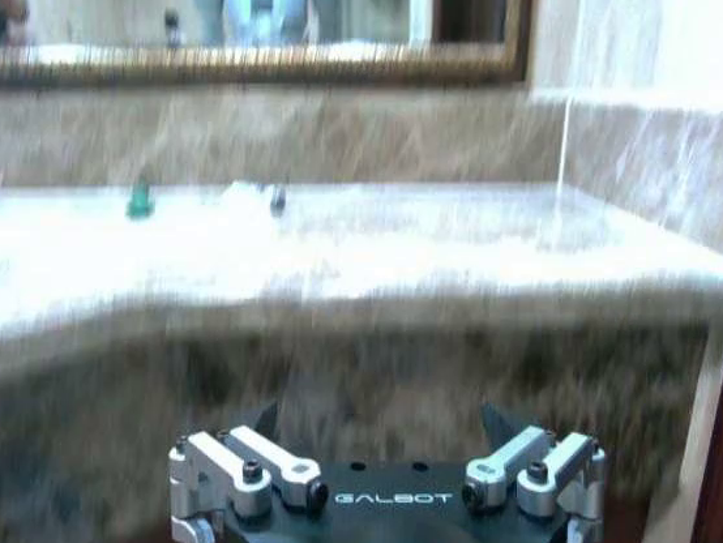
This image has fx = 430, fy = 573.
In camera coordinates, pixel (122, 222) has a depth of 23 in.
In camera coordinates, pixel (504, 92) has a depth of 29 in.
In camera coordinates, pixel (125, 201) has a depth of 28 in.
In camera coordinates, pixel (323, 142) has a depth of 29 in.
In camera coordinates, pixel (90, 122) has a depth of 28 in.
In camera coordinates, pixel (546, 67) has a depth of 29 in.
